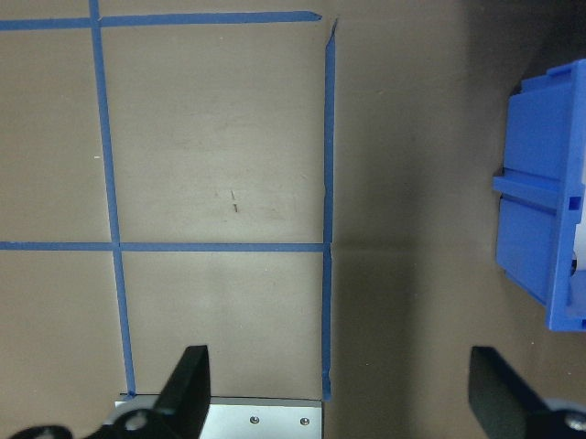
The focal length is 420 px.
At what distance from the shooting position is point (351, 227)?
0.464m

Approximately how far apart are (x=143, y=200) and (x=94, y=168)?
63mm

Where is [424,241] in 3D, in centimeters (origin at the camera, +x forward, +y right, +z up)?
(46.3, 13.9, -2.4)

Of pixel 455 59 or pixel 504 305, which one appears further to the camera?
pixel 504 305

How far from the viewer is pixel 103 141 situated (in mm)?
460

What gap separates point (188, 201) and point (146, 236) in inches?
2.56

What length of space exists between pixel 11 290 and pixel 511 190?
566 mm

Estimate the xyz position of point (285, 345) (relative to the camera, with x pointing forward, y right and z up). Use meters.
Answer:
(0.499, -0.014, -0.148)

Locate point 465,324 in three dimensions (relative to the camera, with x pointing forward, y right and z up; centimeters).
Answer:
(48.1, 19.1, -11.9)

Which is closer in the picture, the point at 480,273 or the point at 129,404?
the point at 480,273

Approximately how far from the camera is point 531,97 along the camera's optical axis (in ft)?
1.247

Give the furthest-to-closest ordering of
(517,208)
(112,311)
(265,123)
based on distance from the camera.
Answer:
(112,311) > (265,123) > (517,208)

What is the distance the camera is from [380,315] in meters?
0.484

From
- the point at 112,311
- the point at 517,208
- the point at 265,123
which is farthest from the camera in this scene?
the point at 112,311

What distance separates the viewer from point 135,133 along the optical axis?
45.6 cm

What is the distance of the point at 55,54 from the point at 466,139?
438mm

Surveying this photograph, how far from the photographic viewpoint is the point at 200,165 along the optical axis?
460 millimetres

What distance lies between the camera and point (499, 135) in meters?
0.436

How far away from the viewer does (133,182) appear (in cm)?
46.8

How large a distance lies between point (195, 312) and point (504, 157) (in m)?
0.380

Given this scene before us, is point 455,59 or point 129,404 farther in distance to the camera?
point 129,404

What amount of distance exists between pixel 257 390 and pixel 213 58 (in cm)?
38.2

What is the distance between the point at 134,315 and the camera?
1.647 ft
